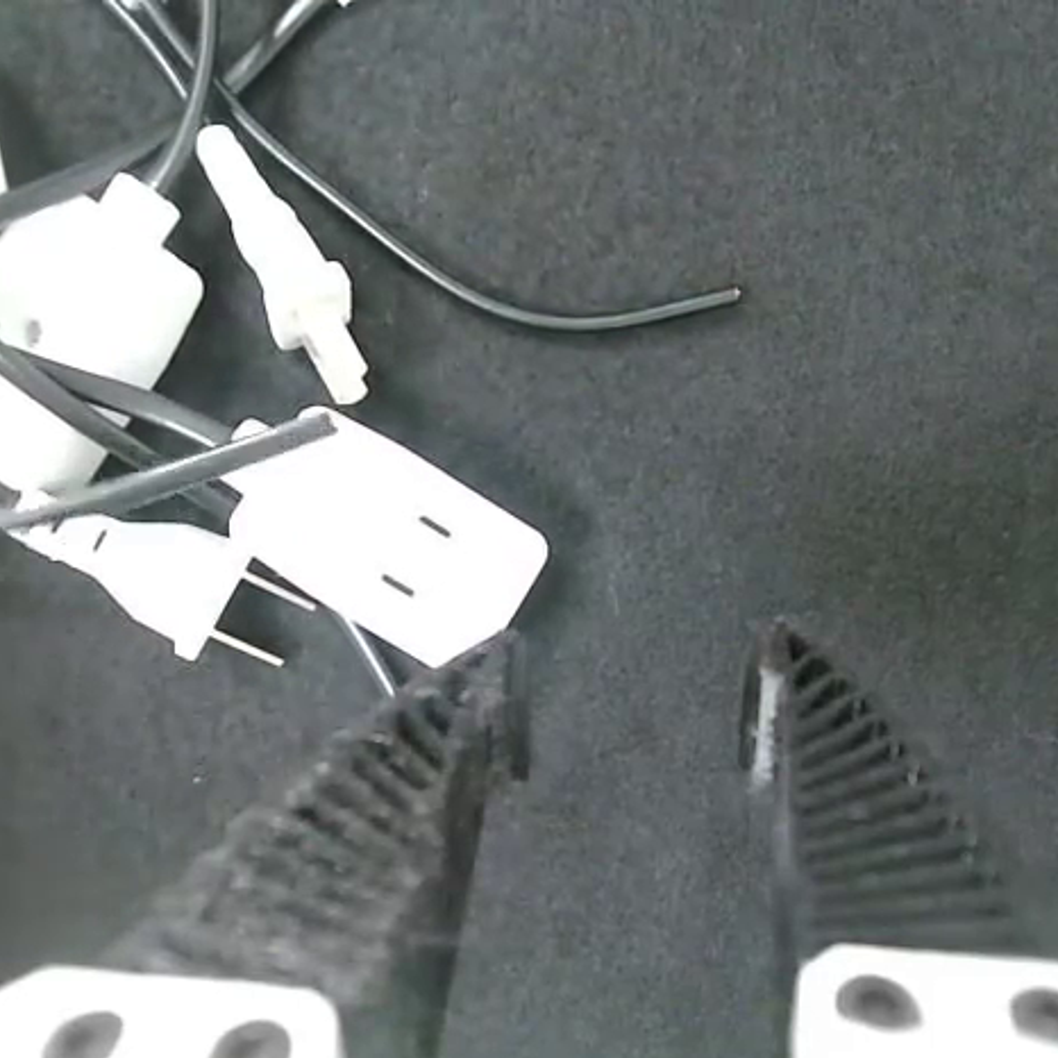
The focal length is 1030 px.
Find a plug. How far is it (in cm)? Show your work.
Pixel: (305, 289)
Edge pixels: (246, 152), (350, 402)
Size in pixels = sqrt((350 - 246)^2 + (402 - 152)^2) = 271 px
Physical size: about 4.8 cm
Distance = focal length * physical size / size in pixels = 1030 * 4.8 / 271 = 18.2 cm
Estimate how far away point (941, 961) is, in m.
0.078
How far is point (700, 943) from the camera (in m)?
0.200
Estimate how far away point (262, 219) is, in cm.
17.8
